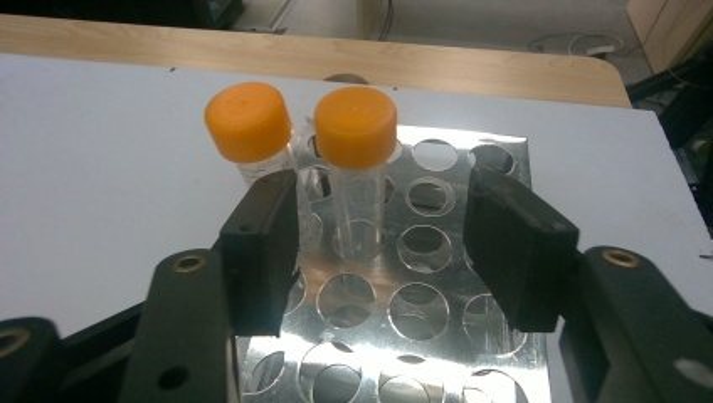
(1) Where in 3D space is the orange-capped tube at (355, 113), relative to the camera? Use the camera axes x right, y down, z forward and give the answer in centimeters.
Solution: (0.0, -2.2, 9.1)
